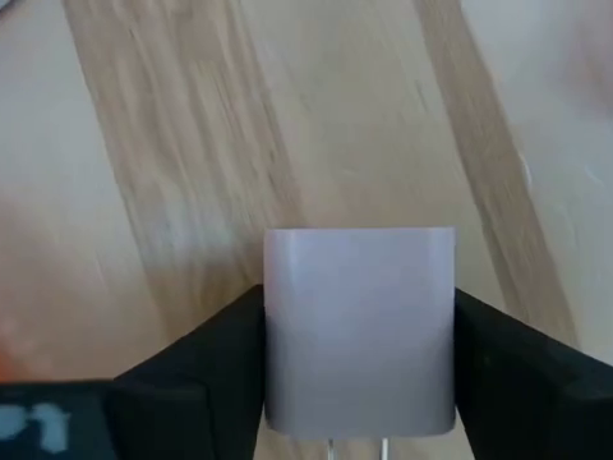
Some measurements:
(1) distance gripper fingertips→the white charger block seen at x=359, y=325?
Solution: 24 mm
